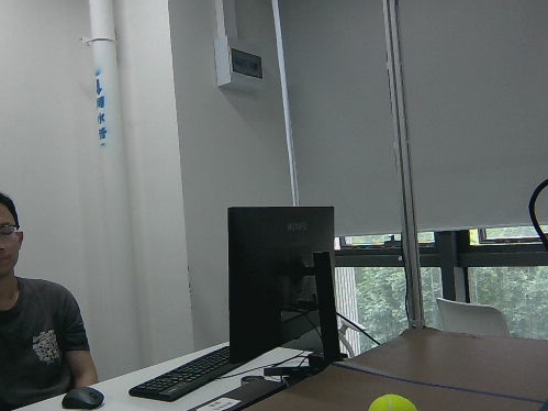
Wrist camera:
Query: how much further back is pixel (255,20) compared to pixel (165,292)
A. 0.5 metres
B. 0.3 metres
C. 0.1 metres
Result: A. 0.5 metres
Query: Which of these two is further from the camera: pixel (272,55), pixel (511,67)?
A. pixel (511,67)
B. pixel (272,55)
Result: B. pixel (272,55)
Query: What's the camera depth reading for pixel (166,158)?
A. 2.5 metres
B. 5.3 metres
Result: A. 2.5 metres
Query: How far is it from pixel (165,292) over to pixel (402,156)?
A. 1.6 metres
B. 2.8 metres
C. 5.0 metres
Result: A. 1.6 metres
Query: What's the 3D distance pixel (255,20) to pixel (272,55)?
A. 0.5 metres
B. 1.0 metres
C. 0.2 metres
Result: C. 0.2 metres
